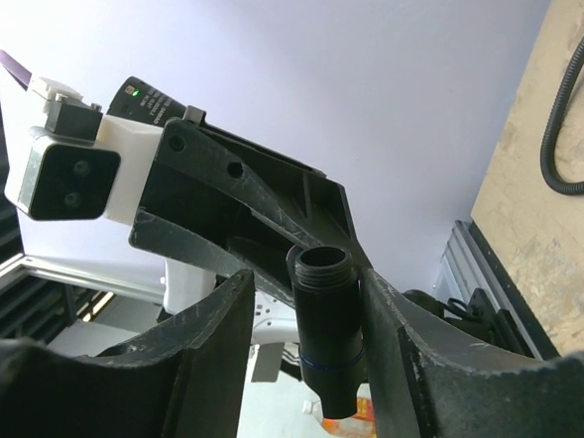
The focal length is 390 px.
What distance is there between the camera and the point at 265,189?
18.5 cm

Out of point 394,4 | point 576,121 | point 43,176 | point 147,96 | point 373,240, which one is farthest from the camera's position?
point 373,240

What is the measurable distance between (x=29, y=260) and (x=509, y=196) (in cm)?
99.2

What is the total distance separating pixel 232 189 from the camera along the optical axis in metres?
0.19

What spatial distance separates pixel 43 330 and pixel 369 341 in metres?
3.37

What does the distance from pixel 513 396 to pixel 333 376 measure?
0.349 ft

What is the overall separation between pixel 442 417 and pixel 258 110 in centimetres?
69.1

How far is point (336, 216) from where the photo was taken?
0.680 ft

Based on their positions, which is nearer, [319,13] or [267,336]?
[267,336]

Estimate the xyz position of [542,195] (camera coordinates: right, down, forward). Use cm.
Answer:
(30.5, -2.9, 45.9)

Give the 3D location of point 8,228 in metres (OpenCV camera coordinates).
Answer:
(-1.761, 0.059, 2.469)

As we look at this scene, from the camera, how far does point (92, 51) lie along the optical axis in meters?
0.71

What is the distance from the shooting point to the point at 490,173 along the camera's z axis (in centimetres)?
63.5

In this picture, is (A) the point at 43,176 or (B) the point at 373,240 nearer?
(A) the point at 43,176

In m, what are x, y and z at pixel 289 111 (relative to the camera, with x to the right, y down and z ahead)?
(-0.005, -0.190, 0.698)

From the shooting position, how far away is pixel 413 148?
68.6 centimetres

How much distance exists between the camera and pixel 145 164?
216mm

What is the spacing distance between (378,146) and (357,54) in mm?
156

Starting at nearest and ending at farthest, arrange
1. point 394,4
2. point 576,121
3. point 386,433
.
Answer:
point 386,433 → point 576,121 → point 394,4

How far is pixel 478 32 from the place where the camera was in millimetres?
595

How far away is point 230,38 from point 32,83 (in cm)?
51.9

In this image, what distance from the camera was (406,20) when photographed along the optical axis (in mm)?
608

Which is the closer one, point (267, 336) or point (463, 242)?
point (267, 336)
